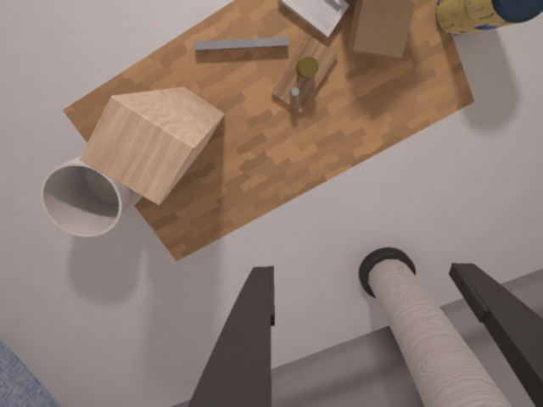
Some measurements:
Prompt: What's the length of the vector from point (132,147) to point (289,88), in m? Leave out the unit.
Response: 0.278

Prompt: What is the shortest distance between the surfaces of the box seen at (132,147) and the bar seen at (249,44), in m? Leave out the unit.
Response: 0.049

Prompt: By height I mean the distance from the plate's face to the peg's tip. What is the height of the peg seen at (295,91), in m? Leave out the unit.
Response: 0.032

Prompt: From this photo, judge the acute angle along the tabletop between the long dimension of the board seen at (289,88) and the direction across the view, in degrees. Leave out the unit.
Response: 58

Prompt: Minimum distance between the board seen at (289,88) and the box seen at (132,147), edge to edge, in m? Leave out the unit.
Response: 0.071

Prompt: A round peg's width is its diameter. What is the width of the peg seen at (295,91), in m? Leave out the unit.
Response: 0.010

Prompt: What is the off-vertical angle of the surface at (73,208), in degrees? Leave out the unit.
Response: 0

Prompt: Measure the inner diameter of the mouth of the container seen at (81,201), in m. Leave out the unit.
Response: 0.085

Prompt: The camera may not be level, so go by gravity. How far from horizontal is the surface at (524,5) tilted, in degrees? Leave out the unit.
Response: 0

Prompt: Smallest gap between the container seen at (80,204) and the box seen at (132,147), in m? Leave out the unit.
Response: 0.065

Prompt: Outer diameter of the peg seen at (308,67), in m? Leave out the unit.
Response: 0.024

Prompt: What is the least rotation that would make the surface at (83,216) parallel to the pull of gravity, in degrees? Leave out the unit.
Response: 0

